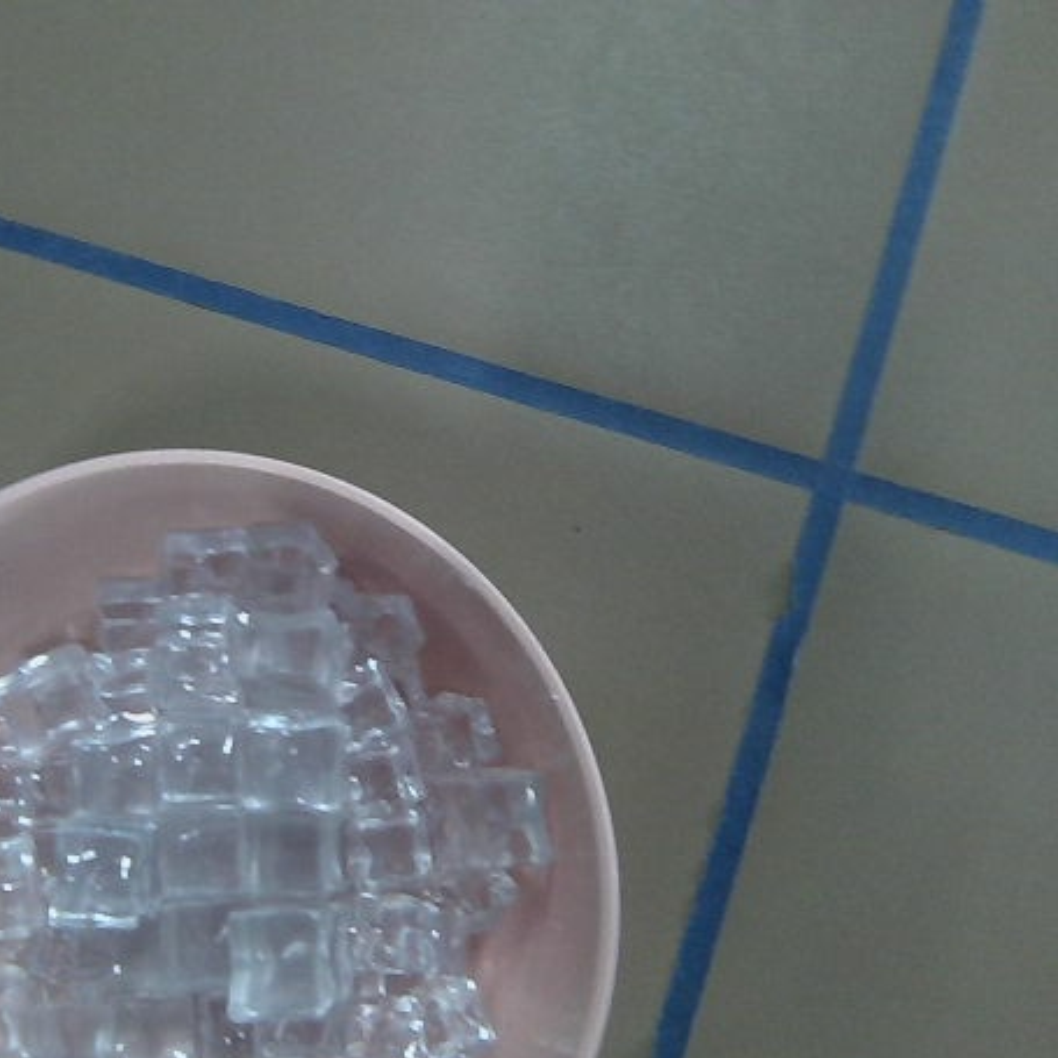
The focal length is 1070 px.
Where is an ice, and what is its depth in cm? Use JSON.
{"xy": [284, 959], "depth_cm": 28.5}
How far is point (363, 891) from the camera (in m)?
0.288
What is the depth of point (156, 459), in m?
0.255
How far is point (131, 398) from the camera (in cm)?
35.9
